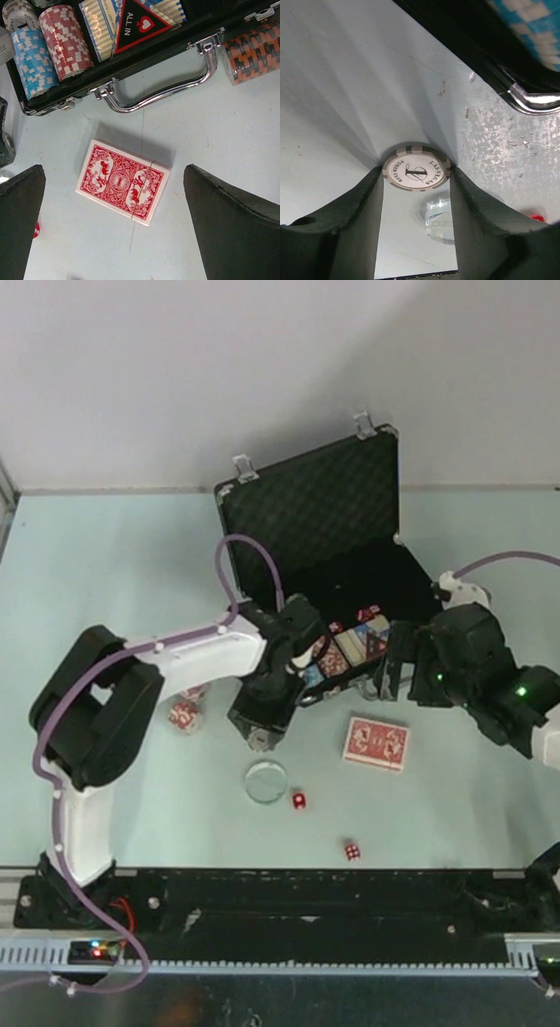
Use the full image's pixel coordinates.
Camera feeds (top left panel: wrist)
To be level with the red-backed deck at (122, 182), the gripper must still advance 0.054 m.
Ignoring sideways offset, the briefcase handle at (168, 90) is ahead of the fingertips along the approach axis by 0.117 m.
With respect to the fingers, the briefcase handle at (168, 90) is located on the right.
